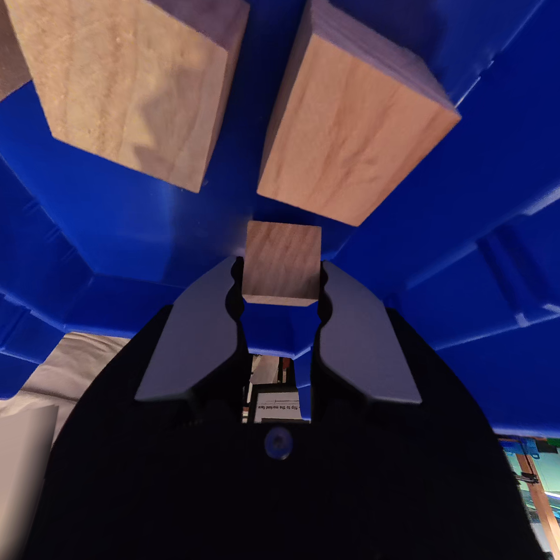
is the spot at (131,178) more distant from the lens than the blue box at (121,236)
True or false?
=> false
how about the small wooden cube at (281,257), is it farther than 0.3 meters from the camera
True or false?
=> false
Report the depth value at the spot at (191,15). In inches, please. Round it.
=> 2
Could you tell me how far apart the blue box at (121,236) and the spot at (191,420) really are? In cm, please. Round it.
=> 14
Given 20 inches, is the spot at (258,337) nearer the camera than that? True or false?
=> true
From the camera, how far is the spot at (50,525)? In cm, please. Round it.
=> 4
